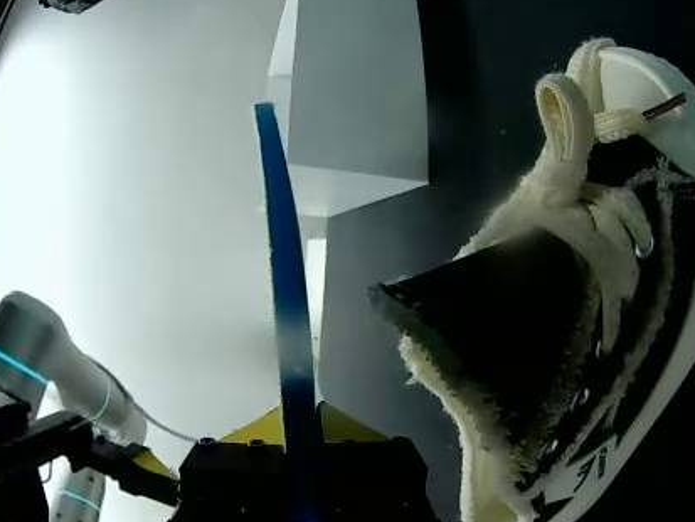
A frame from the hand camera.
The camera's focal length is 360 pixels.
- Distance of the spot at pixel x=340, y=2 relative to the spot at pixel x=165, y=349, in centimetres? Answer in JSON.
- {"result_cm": 154.6}
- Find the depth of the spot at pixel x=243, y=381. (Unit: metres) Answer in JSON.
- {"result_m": 1.560}
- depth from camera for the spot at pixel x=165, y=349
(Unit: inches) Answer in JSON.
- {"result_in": 56.2}
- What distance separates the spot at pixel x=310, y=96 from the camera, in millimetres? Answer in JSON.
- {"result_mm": 299}
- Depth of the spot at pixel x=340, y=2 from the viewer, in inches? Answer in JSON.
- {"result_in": 12.1}
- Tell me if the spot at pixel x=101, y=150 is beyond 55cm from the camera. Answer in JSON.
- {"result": true}
